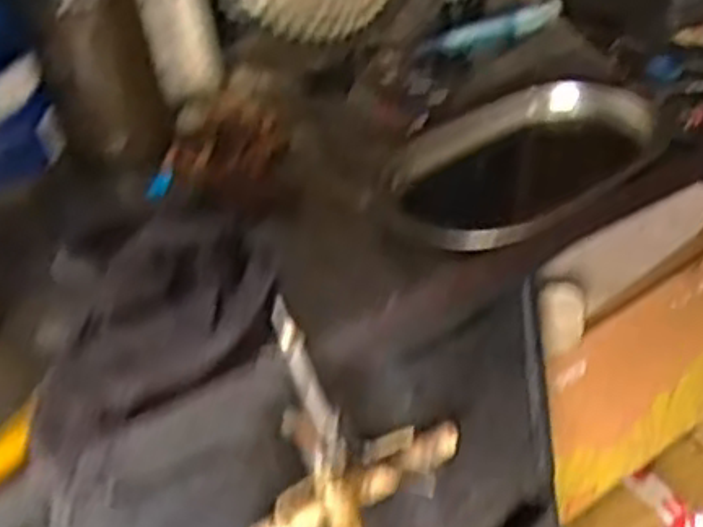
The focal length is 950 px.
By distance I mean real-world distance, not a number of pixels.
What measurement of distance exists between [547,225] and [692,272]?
10.97 inches

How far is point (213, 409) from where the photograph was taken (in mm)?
542

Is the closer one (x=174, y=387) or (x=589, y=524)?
(x=174, y=387)

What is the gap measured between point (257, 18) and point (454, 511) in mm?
444

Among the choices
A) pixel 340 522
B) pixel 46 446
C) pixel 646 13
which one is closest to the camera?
pixel 46 446

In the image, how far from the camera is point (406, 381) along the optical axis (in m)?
0.607

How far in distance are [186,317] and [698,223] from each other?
1.483ft

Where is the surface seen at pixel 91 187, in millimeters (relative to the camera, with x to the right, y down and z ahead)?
(-192, -59, 791)

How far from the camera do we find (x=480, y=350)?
64.3cm

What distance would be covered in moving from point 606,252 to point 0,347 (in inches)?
17.07

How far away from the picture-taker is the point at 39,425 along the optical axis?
50.0 centimetres

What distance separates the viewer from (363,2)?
86.5 cm

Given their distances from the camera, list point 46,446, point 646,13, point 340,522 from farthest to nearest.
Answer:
point 646,13 > point 340,522 > point 46,446

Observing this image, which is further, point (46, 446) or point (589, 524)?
point (589, 524)

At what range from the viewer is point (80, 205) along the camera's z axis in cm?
80.1

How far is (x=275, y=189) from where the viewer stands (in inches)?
28.58

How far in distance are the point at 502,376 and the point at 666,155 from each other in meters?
0.198

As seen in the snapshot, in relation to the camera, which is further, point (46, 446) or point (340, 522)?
point (340, 522)

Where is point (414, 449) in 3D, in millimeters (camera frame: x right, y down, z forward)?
(42, 119, 618)

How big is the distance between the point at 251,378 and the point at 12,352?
0.175 metres

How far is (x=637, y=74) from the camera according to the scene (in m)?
0.762

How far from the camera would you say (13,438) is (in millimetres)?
531

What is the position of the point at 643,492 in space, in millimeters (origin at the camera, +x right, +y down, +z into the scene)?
(295, 234, 938)
